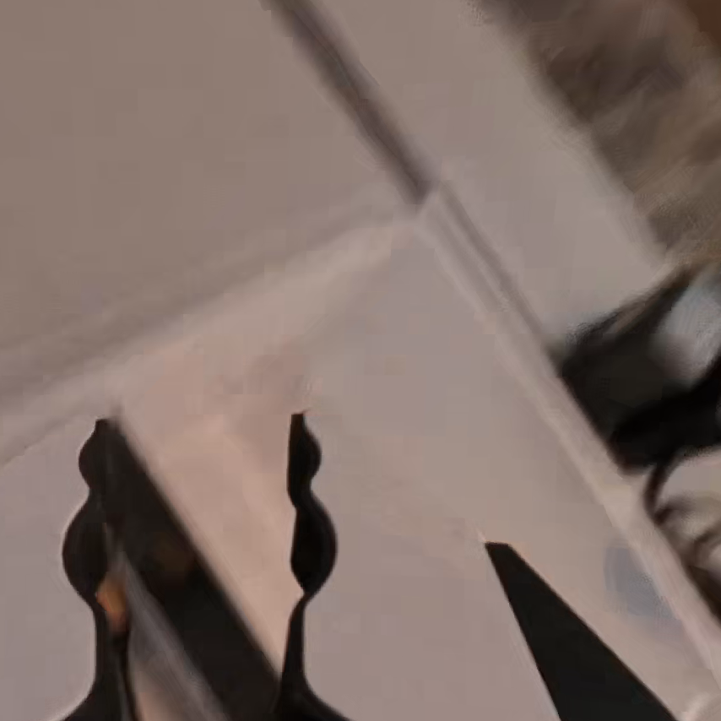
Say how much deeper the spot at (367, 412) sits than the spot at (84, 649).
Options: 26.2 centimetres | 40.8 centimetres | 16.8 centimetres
26.2 centimetres
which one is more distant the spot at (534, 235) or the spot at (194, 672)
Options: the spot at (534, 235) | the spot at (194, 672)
the spot at (534, 235)
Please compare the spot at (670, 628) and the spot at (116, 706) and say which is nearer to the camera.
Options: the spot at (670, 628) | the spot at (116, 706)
the spot at (116, 706)
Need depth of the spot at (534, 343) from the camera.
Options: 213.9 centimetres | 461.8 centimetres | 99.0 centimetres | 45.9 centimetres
45.9 centimetres
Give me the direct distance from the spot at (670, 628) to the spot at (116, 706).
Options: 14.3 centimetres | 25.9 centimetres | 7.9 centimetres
25.9 centimetres
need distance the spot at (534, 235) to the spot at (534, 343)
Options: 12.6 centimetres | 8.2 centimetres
8.2 centimetres
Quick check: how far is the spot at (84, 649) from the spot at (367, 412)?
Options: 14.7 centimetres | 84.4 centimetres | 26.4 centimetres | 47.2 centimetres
26.4 centimetres
